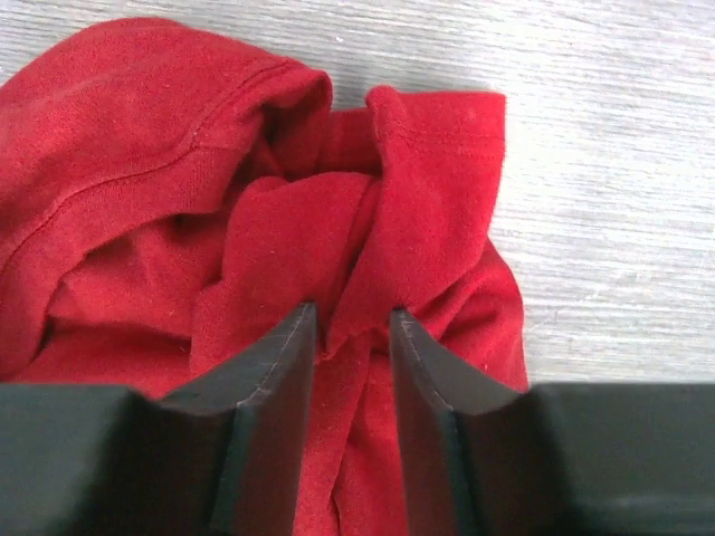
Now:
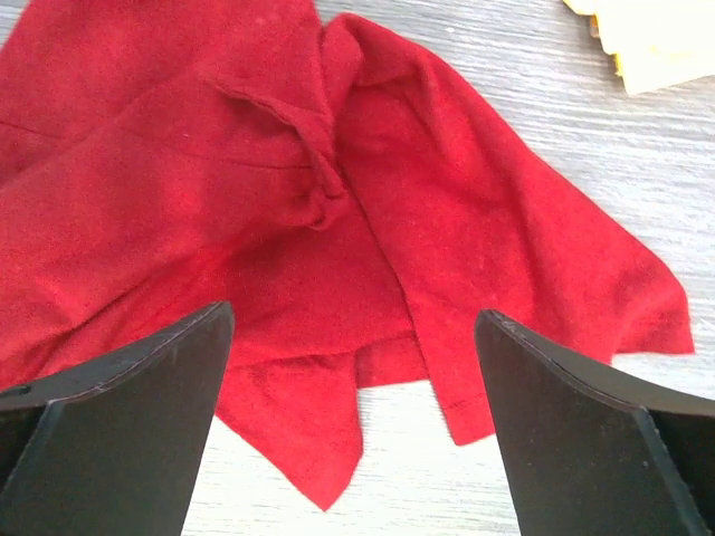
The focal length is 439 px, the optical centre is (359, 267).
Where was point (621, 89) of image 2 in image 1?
out of view
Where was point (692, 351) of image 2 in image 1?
out of view
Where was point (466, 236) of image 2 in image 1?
out of view
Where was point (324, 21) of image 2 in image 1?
out of view
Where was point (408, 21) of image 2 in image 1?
out of view
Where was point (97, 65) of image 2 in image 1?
out of view
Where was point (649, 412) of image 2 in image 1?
on the gripper
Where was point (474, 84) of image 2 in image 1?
out of view
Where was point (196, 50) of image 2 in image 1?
out of view
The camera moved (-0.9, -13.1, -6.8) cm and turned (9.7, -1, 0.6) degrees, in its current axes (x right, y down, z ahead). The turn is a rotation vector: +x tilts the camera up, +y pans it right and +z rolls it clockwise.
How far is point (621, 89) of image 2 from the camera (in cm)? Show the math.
Match in image 1: out of view, so can't triangulate
Estimated depth ~ 24.0 cm
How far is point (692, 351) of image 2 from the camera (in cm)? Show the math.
Match in image 1: out of view, so can't triangulate
Estimated depth ~ 23.7 cm
